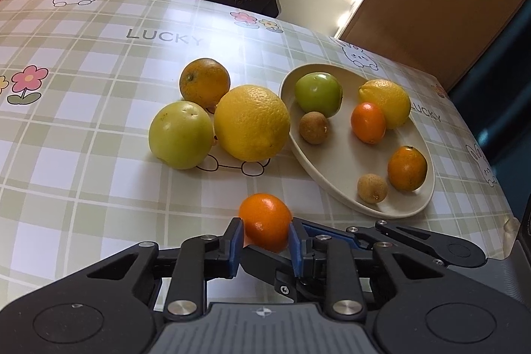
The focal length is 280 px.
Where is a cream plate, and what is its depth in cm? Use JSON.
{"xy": [330, 161], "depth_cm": 24.4}
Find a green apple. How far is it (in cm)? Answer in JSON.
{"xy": [318, 94], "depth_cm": 24.5}
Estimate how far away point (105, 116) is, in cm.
19.0
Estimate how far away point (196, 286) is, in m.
0.069
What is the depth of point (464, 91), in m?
0.543
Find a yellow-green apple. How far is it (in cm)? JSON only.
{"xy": [181, 134], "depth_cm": 16.5}
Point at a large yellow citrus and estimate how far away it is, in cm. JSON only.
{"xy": [252, 128], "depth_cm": 18.0}
